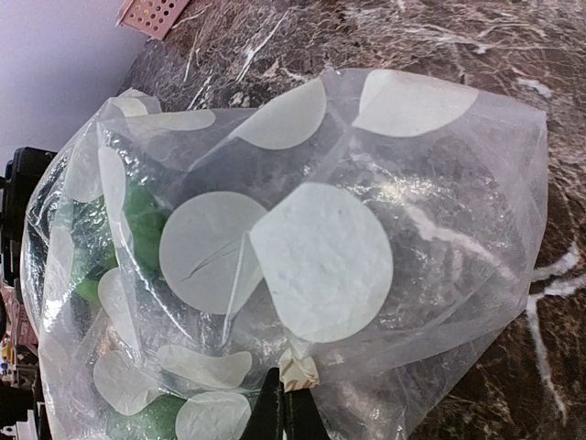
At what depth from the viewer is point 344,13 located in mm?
166

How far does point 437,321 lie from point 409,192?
49mm

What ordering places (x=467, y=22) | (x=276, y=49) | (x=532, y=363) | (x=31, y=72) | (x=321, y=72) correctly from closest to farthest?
(x=532, y=363) → (x=467, y=22) → (x=321, y=72) → (x=276, y=49) → (x=31, y=72)

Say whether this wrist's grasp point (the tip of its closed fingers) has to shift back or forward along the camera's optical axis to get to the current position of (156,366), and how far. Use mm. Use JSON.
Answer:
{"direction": "forward", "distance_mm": 34}

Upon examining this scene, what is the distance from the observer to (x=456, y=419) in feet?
0.27

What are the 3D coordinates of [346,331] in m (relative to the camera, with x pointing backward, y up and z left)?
(-0.105, -0.039, -0.022)

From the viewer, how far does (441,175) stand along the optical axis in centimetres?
10.8

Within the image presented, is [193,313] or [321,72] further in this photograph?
[321,72]

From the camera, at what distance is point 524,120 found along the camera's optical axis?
9.1 cm

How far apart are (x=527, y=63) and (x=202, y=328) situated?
0.18 meters

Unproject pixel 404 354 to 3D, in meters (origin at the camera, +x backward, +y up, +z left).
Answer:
(-0.100, -0.048, -0.043)

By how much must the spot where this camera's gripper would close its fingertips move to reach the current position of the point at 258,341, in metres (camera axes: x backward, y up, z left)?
(-0.024, 0.004, 0.011)

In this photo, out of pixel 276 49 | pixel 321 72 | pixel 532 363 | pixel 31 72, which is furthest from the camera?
pixel 31 72

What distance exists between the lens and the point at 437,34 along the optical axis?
0.12 metres

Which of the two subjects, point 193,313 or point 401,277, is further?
point 193,313

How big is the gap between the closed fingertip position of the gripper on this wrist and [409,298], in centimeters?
5.1

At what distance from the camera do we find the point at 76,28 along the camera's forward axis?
46.9 centimetres

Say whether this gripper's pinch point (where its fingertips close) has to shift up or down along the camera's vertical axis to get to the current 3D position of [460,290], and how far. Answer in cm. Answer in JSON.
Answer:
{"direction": "up", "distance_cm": 2.8}

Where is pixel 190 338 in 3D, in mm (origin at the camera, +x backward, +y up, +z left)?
(-127, -52, 41)

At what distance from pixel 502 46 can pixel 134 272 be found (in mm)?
198

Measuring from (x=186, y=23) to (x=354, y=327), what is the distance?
0.45m

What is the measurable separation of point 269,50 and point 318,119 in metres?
0.10

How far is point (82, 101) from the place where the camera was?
0.56 m

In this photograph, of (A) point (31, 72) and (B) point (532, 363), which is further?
(A) point (31, 72)

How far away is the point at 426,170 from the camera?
0.366ft

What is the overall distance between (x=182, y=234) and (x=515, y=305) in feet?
0.45

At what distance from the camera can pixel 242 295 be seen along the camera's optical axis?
125 mm
